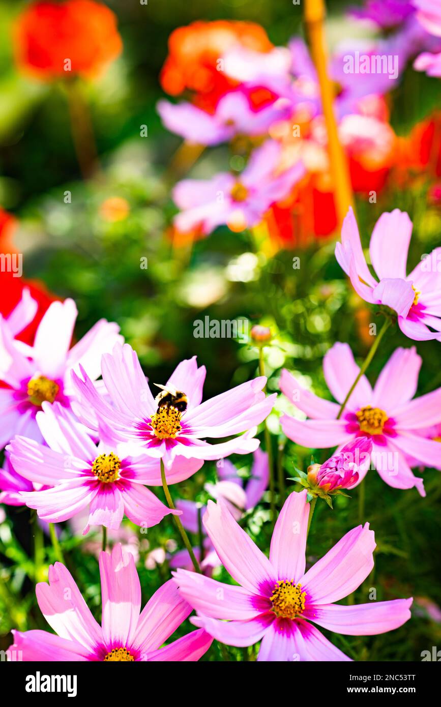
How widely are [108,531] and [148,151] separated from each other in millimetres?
985

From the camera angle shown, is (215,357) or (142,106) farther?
(142,106)

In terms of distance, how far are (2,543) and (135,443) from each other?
28 cm

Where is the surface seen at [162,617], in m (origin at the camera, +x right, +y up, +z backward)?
(-0.02, -0.11, -0.27)

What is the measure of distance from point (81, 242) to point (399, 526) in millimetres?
618

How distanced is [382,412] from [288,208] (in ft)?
1.25

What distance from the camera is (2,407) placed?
336 millimetres

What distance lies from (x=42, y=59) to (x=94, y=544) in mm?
855

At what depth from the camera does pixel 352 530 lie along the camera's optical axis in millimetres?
267

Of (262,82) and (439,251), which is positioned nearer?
(439,251)

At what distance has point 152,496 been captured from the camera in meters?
0.27

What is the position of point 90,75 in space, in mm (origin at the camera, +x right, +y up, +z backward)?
(-204, 438, -1057)

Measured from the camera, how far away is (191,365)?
306 mm

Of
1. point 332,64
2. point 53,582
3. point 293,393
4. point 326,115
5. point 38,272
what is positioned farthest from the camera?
point 38,272

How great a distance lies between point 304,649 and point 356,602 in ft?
0.43

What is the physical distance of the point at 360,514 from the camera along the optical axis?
0.33 metres

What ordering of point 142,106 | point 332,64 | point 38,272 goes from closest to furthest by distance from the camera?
point 332,64, point 38,272, point 142,106

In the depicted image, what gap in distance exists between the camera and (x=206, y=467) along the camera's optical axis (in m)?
0.42

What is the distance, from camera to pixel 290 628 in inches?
10.3

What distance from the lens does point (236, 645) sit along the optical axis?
0.77 feet

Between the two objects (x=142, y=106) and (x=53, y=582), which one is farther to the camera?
(x=142, y=106)

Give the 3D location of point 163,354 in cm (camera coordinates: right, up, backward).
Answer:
(-6, 0, -71)

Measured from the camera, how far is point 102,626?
278 millimetres
